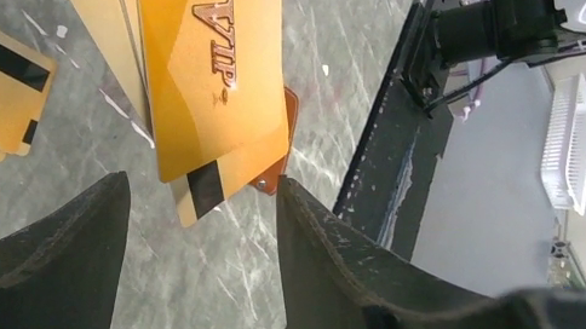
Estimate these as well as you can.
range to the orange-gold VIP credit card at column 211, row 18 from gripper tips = 4.8 centimeters
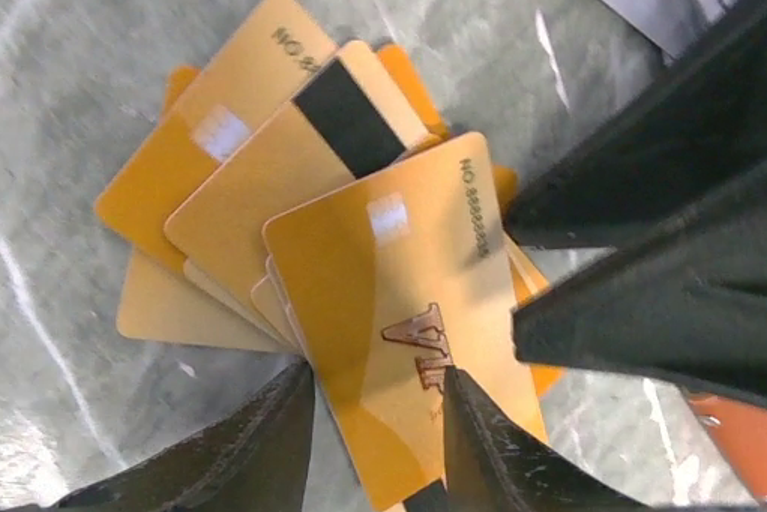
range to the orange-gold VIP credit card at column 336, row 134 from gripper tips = 5.5 centimeters
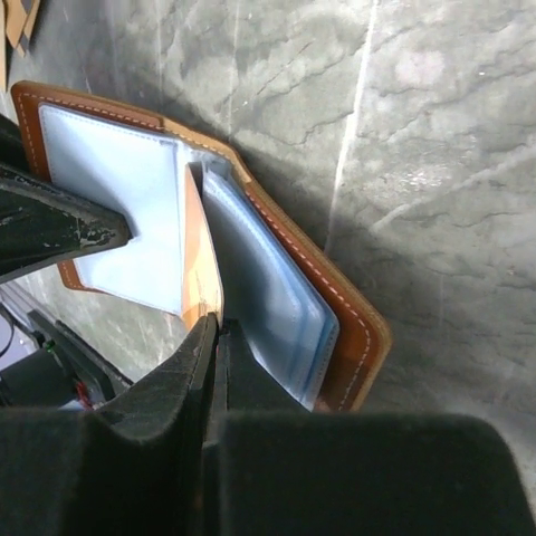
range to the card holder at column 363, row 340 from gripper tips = 5.1 centimeters
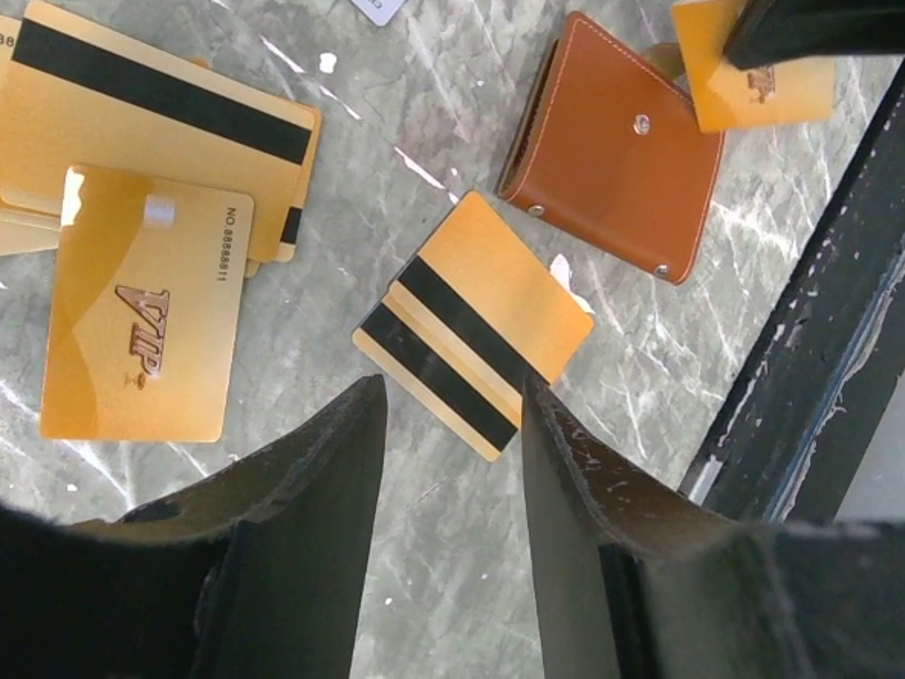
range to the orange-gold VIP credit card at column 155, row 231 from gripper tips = 12.1 centimeters
